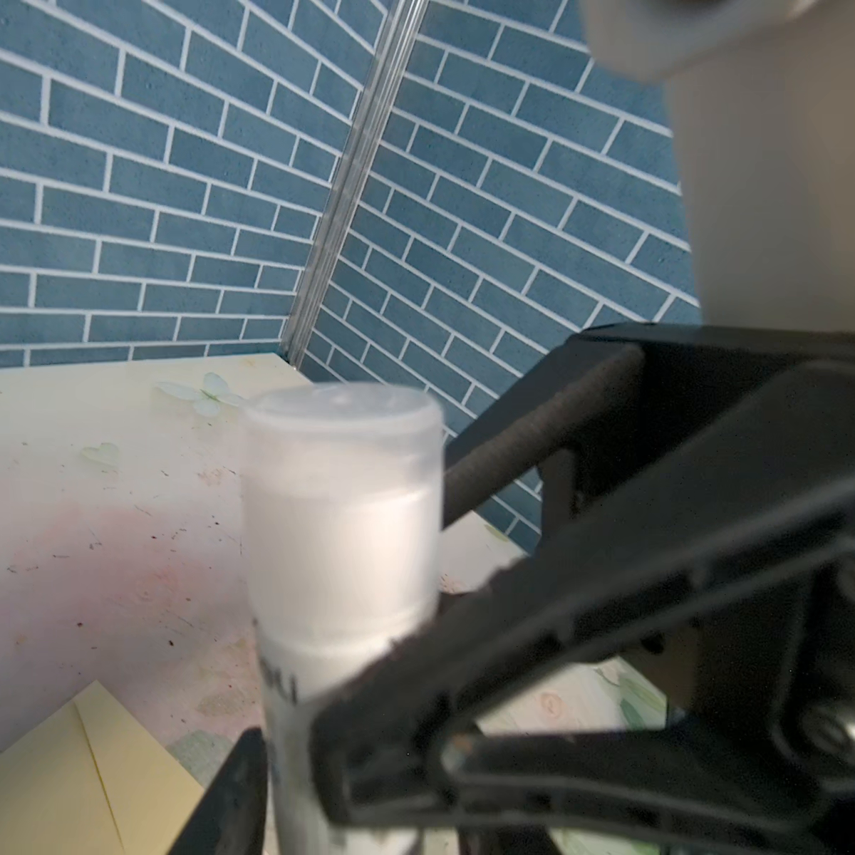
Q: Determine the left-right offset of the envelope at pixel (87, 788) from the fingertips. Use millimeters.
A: 143 mm to the left
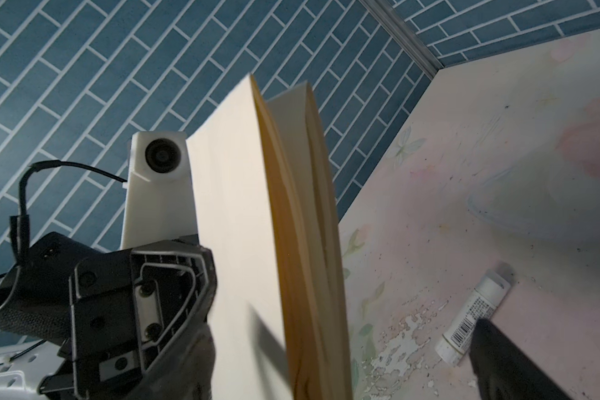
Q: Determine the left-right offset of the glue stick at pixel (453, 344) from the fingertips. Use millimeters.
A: 118 mm to the right
